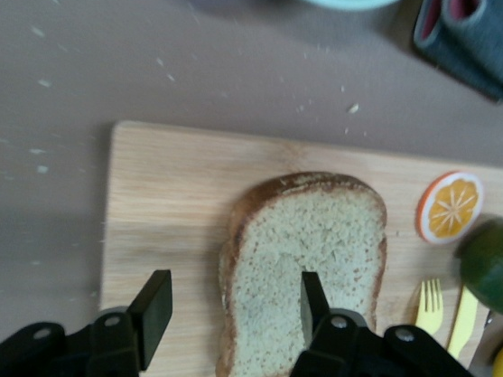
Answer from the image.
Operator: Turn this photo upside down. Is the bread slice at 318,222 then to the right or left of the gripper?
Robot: Left
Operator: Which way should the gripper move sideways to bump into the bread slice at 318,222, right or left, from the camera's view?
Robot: Right
